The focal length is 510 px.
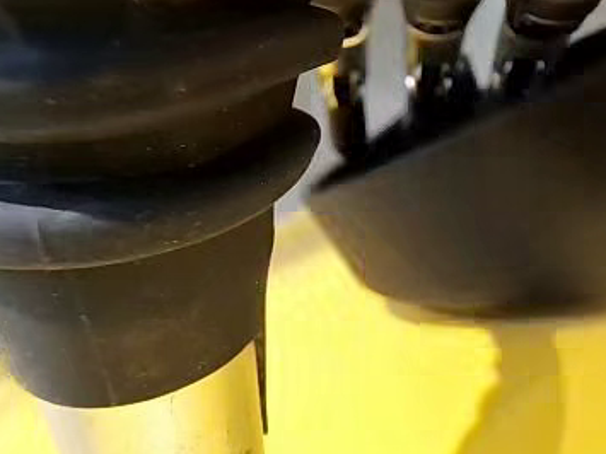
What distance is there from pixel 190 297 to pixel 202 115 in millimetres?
25

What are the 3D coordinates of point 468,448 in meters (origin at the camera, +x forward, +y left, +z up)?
(0.128, -0.042, -0.055)

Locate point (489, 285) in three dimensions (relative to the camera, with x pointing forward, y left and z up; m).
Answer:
(0.140, -0.052, -0.016)

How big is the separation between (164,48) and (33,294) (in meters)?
0.037

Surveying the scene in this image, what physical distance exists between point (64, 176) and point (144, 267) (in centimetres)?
1.4

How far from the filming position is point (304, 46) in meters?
0.062

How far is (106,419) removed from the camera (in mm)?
75

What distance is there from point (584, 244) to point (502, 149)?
0.032 meters

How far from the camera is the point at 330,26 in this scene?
64 mm

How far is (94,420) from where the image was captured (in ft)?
0.249

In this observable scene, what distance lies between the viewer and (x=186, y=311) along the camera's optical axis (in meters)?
0.071

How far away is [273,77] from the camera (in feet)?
0.198

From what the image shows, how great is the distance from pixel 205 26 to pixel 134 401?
0.051 metres

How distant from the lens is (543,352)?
139mm

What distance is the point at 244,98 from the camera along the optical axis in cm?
6.1

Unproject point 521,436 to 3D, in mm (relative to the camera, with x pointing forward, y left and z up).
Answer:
(123, -53, -51)

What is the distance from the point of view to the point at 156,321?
7.0 cm

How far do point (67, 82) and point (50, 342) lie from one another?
3.7 cm
